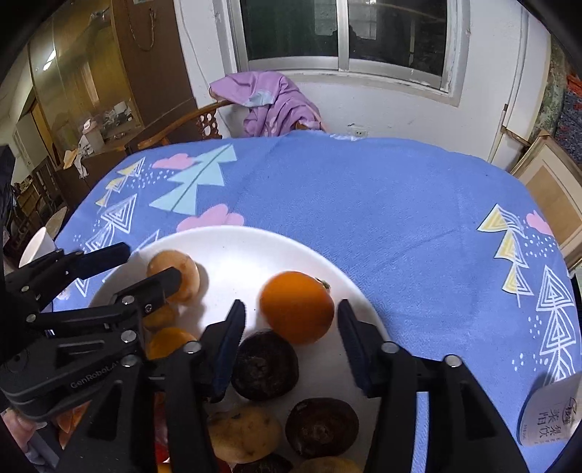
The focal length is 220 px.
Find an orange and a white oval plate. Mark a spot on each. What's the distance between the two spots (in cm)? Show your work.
Orange: pixel (295, 304), depth ≈ 11.3 cm
White oval plate: pixel (235, 260), depth ≈ 17.1 cm
Gap in the image plane ≈ 5.0 cm
Depth gap = 17.1 - 11.3 = 5.8 cm
Distance = sqrt(gap in the image plane^2 + depth gap^2) = sqrt(5.0^2 + 5.8^2) = 7.7 cm
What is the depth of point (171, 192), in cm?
26.5
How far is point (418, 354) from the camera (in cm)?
13.5
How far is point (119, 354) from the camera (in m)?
0.061
